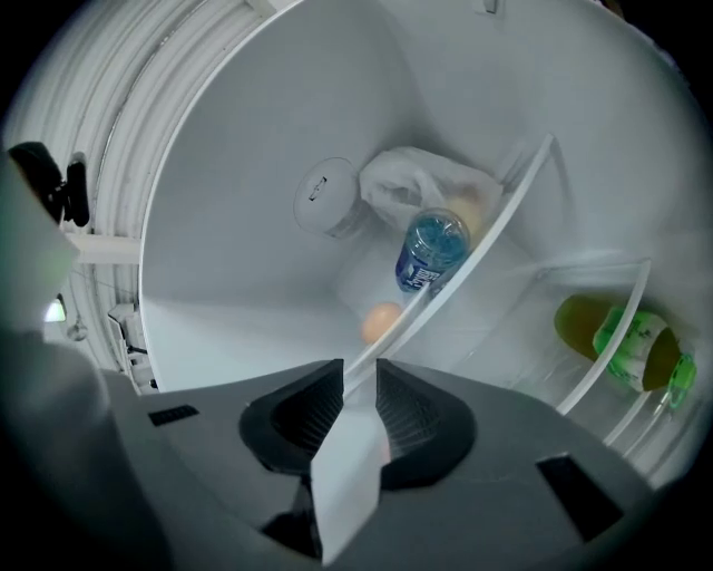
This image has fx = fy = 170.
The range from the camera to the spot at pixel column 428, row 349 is 15.4 inches.
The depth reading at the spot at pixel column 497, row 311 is 12.8 inches.
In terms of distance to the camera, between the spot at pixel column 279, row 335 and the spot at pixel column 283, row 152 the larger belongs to the spot at pixel column 279, row 335.
